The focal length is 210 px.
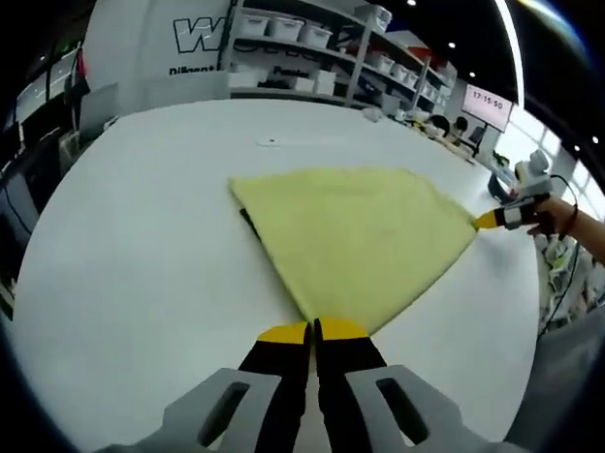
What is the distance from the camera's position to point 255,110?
59.0 cm

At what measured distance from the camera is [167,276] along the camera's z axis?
13.9cm

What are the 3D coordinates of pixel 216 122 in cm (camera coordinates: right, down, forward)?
(-22.1, -26.6, 44.6)

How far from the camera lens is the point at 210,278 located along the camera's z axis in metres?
0.148

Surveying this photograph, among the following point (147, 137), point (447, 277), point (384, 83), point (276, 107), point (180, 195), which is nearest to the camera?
point (447, 277)

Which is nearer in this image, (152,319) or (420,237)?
(152,319)

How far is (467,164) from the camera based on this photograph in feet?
2.816

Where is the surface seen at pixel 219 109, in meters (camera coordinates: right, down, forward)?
(-0.278, -0.389, 0.567)

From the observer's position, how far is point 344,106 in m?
2.247

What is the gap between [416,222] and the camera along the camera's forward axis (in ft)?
0.797

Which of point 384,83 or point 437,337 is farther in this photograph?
point 384,83

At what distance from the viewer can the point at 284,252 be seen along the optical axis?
169 mm

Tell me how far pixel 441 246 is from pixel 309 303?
193 mm

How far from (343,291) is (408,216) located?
0.162 meters

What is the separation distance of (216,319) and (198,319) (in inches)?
0.55

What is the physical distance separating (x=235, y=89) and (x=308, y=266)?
76.57 inches

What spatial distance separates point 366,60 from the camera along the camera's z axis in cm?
216.8

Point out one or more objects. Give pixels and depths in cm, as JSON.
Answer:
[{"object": "dark strip", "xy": [249, 222], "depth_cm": 19.8}, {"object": "white tabletop", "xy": [139, 257], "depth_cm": 14.2}, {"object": "yellow garment", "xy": [357, 238], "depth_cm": 19.7}]
